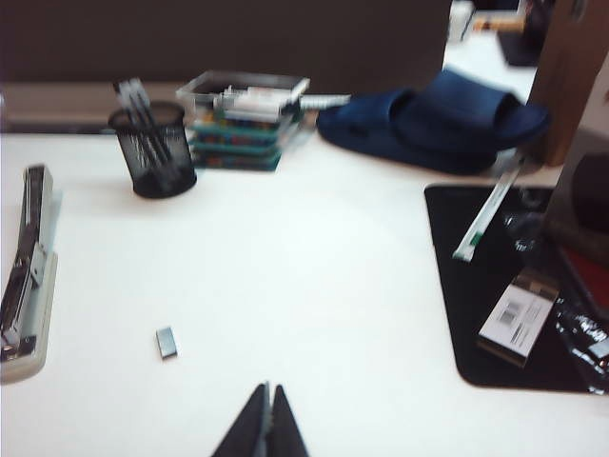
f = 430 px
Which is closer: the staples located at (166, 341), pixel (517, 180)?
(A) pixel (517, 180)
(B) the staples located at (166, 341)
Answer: (B) the staples located at (166, 341)
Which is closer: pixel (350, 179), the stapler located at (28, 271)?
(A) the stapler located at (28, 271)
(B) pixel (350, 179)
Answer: (A) the stapler located at (28, 271)
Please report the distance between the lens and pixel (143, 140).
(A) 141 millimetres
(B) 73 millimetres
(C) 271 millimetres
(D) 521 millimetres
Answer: (D) 521 millimetres
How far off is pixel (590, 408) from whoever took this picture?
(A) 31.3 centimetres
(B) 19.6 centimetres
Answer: (A) 31.3 centimetres
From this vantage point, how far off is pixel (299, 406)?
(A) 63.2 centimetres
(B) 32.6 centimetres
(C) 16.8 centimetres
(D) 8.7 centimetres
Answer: (B) 32.6 centimetres
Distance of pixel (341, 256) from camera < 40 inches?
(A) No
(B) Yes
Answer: (B) Yes
